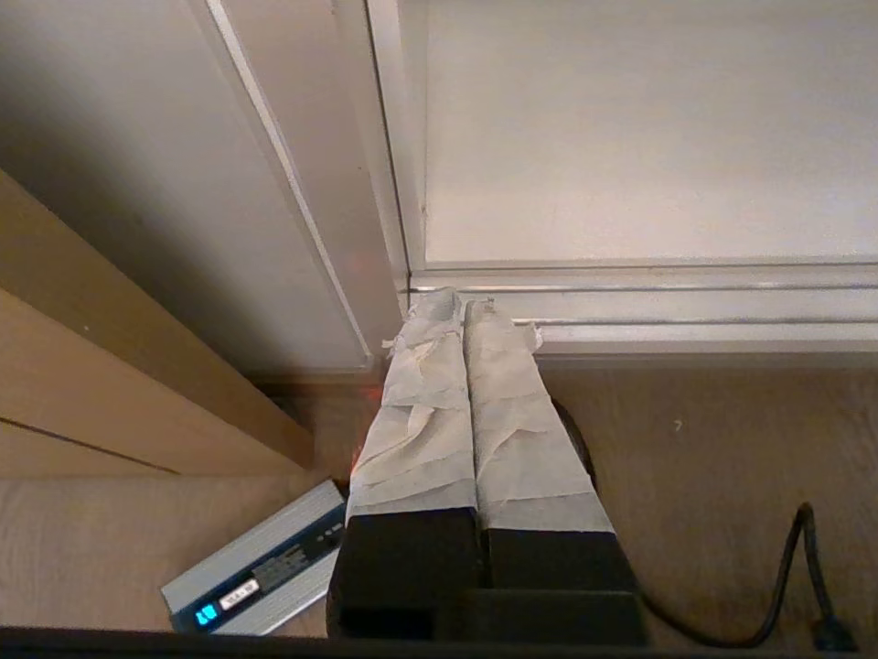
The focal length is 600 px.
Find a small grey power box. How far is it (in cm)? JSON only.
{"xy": [265, 575], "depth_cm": 63.3}
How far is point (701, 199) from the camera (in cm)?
72.5
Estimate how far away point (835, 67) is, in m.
0.778
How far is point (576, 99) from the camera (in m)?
0.791
